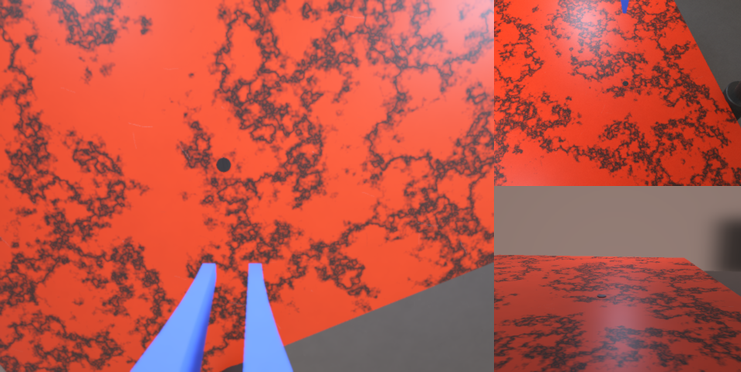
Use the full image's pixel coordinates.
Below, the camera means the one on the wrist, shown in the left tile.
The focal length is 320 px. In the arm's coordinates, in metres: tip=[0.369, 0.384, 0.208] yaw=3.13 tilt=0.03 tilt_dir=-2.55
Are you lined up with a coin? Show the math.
Coin: at (223, 164)
Where the gripper would land: (243, 156)
Offset right in the picture: about -0.024 m
Offset up in the picture: about -0.009 m
Picture right, in the arm's axes = (cos(yaw), sin(yaw)) = (cos(3.13), sin(3.13)) = (-1.000, 0.012)
Picture up, in the arm's axes = (-sin(yaw), cos(yaw)) = (-0.012, -1.000)
Move = offset right * picture right + offset up * picture up = -0.024 * (-1.000, 0.012) + (-0.009) * (-0.012, -1.000) = (0.024, 0.009) m
Goal = tip + move = (0.369, 0.384) + (0.024, 0.009) = (0.393, 0.393) m
Length of the move = sqrt(0.024^2 + 0.009^2) = 0.026 m
Lined up (within 0.02 m)? 0.026 >= 0.02, so no
